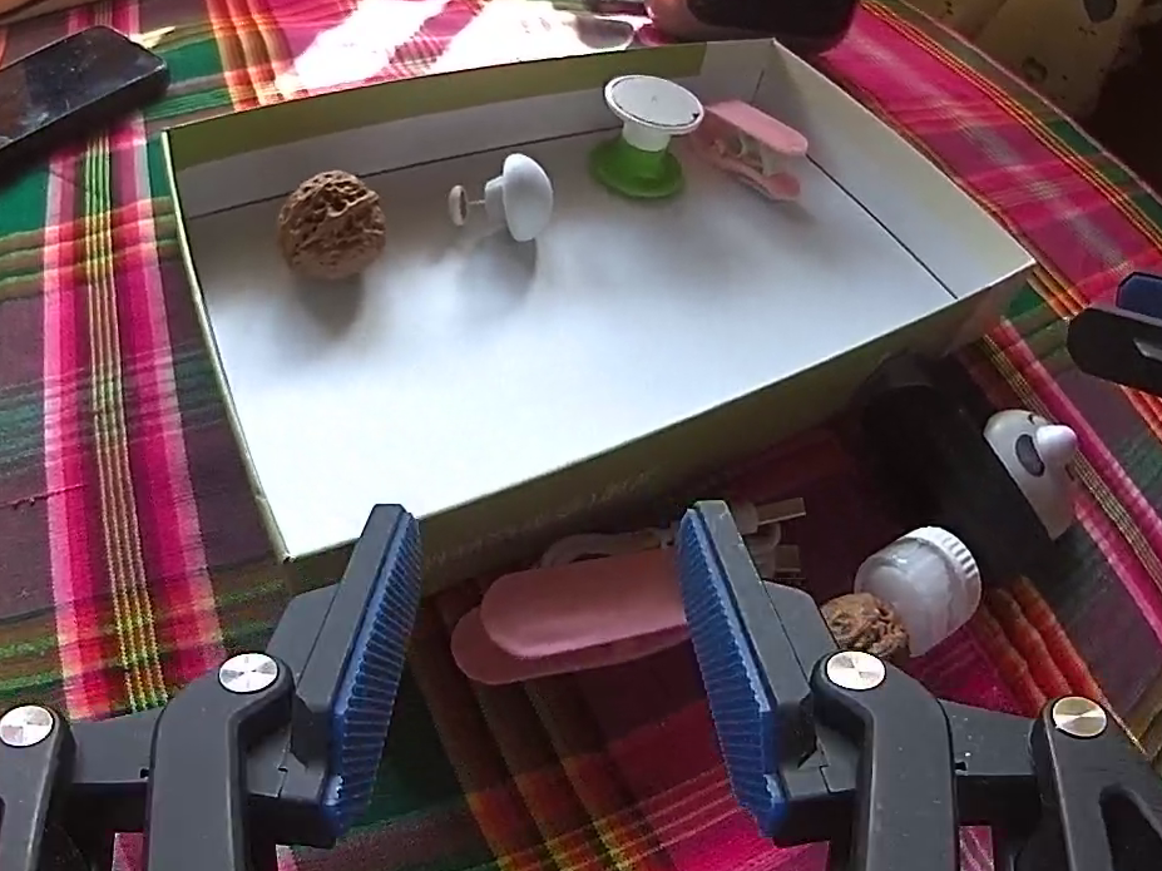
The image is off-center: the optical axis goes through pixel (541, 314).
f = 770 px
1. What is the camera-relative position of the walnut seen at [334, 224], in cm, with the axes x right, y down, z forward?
(-5.7, -2.7, 20.0)
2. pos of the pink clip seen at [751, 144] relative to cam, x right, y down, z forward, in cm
(7.4, -6.6, 26.8)
